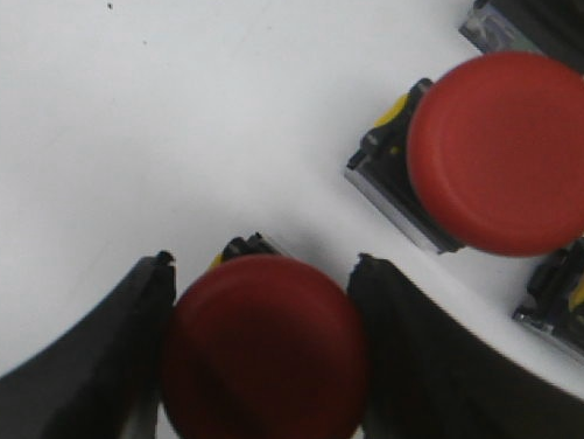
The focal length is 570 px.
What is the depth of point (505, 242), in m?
0.105
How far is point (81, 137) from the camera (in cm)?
18.3
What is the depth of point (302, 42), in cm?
18.6
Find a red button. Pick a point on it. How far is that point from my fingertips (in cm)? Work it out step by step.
Where the fingertips would meet: pixel (261, 331), depth: about 11.6 cm
Red button: pixel (514, 150), depth: about 10.6 cm
Forward = object depth - fingertip depth = 10.6 - 11.6 = -1.0 cm
Right of the fingertips: about 4.7 cm
Down from the fingertips: about -3.6 cm
Straight-line distance = sqrt(forward^2 + right^2 + down^2) = sqrt((-1.0)^2 + 4.7^2 + (-3.6)^2) = 6.0 cm
